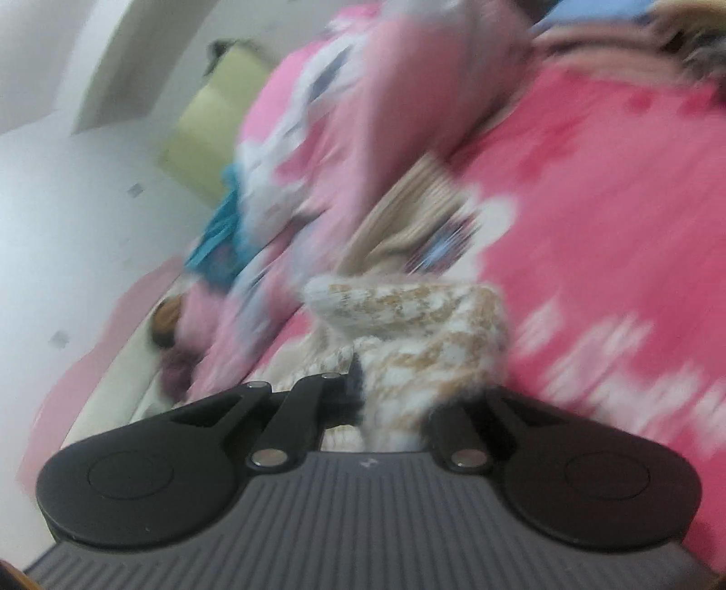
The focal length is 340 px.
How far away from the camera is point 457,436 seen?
0.065 meters

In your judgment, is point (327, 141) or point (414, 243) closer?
point (414, 243)

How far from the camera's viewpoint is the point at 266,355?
84.2cm

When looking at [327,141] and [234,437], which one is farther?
[327,141]

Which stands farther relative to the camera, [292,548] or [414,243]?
[414,243]

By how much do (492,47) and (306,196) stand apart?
1.781 ft

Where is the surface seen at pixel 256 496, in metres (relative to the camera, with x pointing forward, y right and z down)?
(0.047, -0.019, 0.035)

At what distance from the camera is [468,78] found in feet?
1.482

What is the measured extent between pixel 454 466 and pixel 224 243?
102.2 centimetres

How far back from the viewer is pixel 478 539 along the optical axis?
3.8 centimetres

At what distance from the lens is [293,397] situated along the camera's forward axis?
84 mm

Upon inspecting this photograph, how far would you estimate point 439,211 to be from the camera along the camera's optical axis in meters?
0.502

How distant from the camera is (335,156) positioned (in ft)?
2.284

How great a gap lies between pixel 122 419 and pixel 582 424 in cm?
151.1

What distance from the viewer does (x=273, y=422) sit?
7.0cm

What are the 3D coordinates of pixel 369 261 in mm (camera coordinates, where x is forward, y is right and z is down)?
(561, -1, -49)

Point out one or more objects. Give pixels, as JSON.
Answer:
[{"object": "quilt", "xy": [363, 114]}, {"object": "sheet", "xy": [613, 204]}]

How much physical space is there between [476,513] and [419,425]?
3.6 cm
